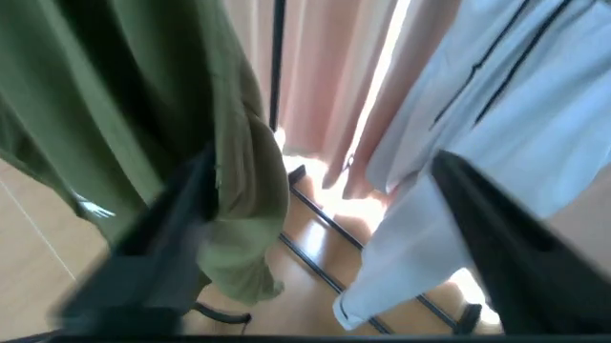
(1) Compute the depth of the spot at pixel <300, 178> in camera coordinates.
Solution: Somewhere near 1133 mm.
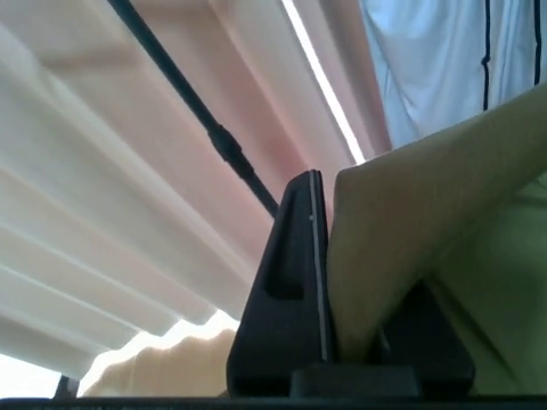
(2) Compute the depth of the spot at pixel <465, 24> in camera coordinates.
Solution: Somewhere near 413 mm.
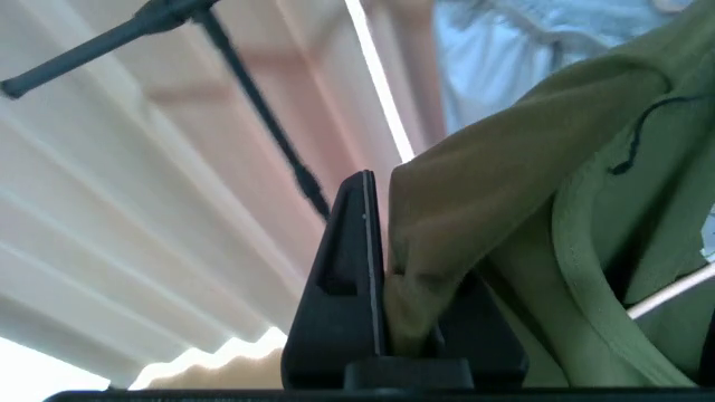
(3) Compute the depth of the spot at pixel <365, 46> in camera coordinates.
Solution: Somewhere near 553 mm.
